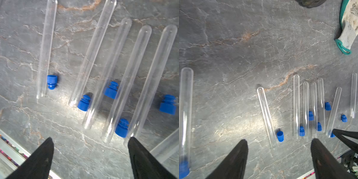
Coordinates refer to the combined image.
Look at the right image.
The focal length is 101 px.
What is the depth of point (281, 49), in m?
0.215
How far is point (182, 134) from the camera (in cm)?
15.8
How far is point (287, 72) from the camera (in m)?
0.228
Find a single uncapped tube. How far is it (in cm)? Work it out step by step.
Position in the image: (266, 117)
Opposite edges: (259, 87), (275, 148)
Size in pixels = √((275 - 259)² + (148 - 87)²) = 63 px
Real size ≈ 14.2 cm
Depth = focal length × real size / size in pixels = 101 × 14.2 / 63 = 22.8 cm
